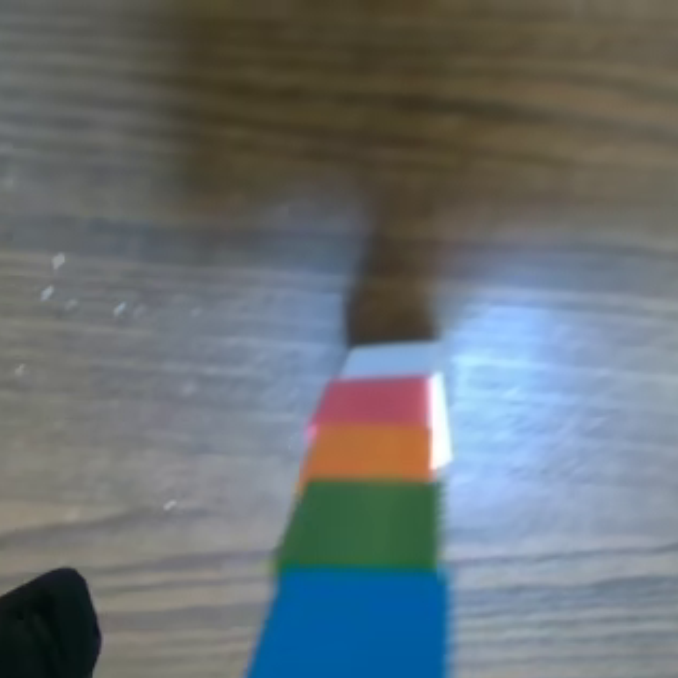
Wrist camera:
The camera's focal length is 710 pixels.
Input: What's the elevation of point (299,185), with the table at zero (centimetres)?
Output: 0.0
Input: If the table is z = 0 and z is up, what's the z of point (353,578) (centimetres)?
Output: 9.9
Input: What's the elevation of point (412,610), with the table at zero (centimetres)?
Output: 10.5
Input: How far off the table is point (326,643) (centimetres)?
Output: 11.1
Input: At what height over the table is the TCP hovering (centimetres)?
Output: 11.3
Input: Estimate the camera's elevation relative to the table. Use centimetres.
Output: 19.3
